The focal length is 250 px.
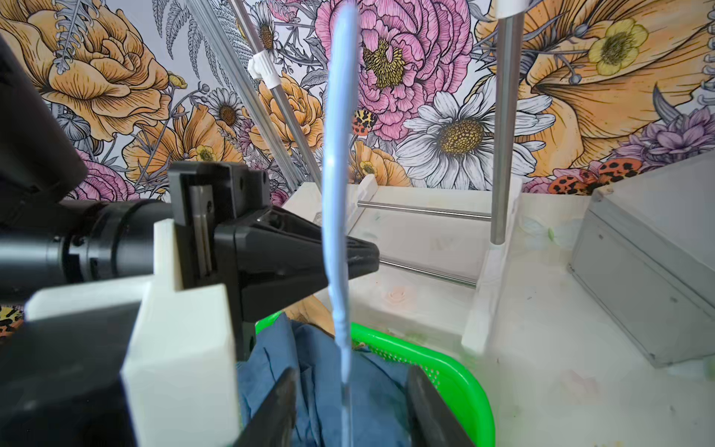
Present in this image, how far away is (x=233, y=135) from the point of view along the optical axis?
77.3 cm

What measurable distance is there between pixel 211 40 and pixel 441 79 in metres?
0.620

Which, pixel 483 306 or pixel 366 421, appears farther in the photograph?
pixel 483 306

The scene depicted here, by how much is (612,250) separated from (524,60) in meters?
0.320

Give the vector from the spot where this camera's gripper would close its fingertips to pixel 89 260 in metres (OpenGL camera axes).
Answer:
(-0.132, 0.038, -0.031)

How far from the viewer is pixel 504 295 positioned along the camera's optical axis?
0.435 metres

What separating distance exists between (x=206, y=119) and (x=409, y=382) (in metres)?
0.828

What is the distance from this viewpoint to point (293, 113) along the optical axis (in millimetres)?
486

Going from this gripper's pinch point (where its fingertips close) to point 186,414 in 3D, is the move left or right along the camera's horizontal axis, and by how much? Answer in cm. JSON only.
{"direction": "left", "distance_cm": 3.7}

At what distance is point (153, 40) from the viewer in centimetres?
58.6

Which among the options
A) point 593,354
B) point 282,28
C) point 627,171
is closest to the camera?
point 593,354

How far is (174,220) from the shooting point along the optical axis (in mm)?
116

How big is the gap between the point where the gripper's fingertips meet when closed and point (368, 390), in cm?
24.6

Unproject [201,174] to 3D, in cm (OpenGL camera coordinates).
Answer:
(-7.0, 2.6, -11.8)

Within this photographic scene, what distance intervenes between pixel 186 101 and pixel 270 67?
14.84 inches

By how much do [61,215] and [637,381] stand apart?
57.3 centimetres

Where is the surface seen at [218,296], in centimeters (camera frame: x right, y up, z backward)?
(-3.6, -1.6, -6.8)

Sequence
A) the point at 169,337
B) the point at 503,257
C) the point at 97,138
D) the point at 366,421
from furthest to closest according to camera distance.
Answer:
1. the point at 97,138
2. the point at 503,257
3. the point at 366,421
4. the point at 169,337

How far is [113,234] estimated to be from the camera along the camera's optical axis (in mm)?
127

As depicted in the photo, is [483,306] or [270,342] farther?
[483,306]

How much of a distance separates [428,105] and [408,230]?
0.887 feet

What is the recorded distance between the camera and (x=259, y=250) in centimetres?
12.6

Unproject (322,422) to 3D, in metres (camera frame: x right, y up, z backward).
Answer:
(-0.033, -0.203, -0.287)

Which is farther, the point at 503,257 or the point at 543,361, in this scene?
the point at 503,257

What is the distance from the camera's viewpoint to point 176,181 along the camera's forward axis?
112 millimetres

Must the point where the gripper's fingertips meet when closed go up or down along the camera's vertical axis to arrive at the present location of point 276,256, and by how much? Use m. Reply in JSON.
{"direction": "up", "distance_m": 0.039}

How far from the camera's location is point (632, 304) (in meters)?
0.322
